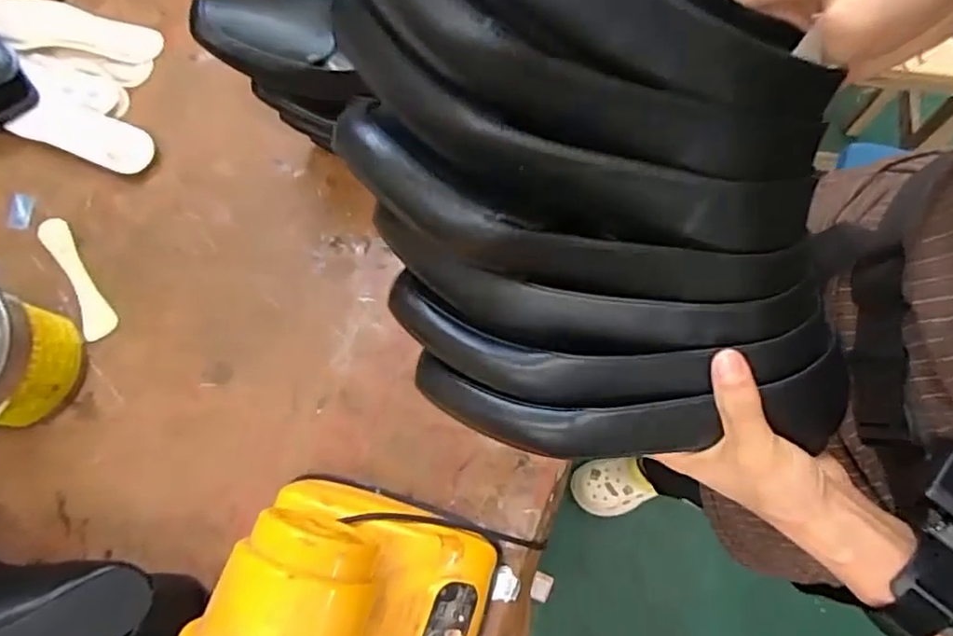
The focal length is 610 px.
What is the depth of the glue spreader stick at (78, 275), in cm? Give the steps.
Edges: (47, 218), (107, 338)
Real size ≈ 14.1 cm
Apparent size = sqrt((107 - 47)^2 + (338 - 218)^2) = 134 px
Distance = focal length * real size / apparent size = 610 * 14.1 / 134 = 64.2 cm
